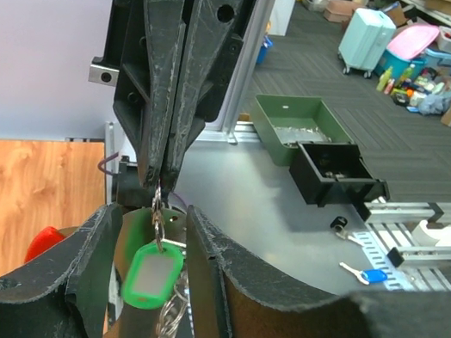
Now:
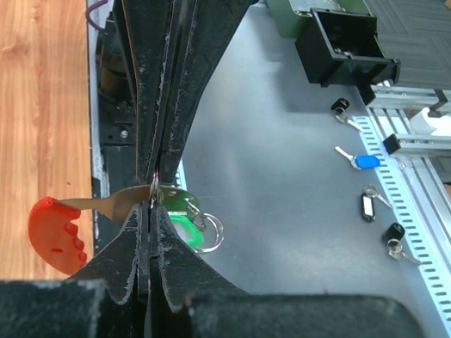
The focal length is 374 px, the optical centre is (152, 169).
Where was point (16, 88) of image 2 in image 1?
[43, 224]
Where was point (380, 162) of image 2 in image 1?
[388, 276]
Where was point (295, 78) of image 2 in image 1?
[293, 201]
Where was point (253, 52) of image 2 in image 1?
[252, 180]
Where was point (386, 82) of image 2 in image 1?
[381, 199]
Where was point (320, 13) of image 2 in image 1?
[305, 144]
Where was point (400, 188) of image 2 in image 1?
hidden
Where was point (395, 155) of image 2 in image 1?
[402, 267]
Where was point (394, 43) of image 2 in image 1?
[400, 159]
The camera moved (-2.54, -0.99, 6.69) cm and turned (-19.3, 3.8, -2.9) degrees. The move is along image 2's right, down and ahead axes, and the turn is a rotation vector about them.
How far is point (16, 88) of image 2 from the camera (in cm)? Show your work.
Match in image 1: (43, 224)
Lens distortion: small
With the camera's turn undone = (43, 224) rotated by (19.3, -3.8, 2.9) degrees = (15, 90)
Shift in y = 90 - 88 = 2 px, too small to triangulate
Depth by eye ≈ 55.2 cm
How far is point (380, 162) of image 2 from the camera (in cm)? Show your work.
Match in image 1: (388, 276)
Lens distortion: small
With the camera's turn undone = (388, 276) rotated by (19.3, -3.8, 2.9) degrees = (344, 156)
Shift in x = 344 - 380 = -36 px
Pixels from centre = 344 - 152 = 192 px
Depth = (focal length · move right - pixels from centre · move ahead) / shift = (374 · (-2.54) - 192 · 6.69) / (-36) = (-949.96 - 1284.48) / (-36) = -2234.44 / (-36) = 62.1 cm
